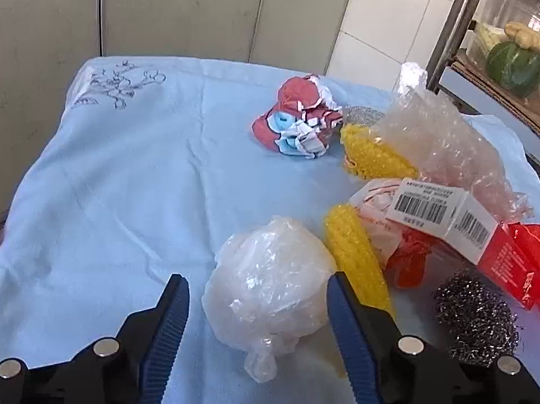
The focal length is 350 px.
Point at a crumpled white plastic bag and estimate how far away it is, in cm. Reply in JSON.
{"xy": [271, 288], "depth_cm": 13.1}
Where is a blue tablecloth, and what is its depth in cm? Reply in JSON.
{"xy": [128, 196], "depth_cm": 20.4}
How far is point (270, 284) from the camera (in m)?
0.132
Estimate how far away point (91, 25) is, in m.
0.517
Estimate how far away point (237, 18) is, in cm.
73.9
